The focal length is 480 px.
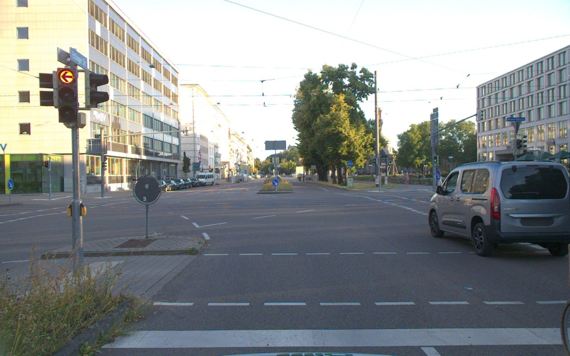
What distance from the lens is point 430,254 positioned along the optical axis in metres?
9.70

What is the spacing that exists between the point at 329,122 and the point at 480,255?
51.2 meters

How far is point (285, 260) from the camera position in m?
9.07

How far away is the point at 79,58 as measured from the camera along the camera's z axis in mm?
7607

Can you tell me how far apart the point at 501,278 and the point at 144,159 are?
7371 centimetres

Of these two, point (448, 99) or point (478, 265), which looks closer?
point (478, 265)

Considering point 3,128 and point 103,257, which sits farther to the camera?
point 3,128

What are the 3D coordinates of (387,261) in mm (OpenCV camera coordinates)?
(1827, 1535, 8924)

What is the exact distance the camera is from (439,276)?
25.0 feet

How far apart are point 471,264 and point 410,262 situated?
108 centimetres

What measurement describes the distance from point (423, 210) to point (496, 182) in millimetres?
10399

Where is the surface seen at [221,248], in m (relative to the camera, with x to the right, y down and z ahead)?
(-1.49, 1.54, 10.55)

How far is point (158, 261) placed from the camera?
29.5 feet

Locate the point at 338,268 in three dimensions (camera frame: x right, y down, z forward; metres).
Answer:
(0.85, 1.54, 8.33)

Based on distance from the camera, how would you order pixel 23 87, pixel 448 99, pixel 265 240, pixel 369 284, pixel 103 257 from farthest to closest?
1. pixel 23 87
2. pixel 448 99
3. pixel 265 240
4. pixel 103 257
5. pixel 369 284

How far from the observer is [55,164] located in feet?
166

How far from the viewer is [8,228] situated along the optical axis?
1610cm

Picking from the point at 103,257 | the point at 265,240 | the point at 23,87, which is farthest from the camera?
the point at 23,87

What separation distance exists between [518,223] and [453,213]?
271cm

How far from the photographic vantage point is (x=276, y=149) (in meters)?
46.2

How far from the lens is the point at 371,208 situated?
20885mm

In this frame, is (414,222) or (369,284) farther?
(414,222)

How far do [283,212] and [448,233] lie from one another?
8.82 m
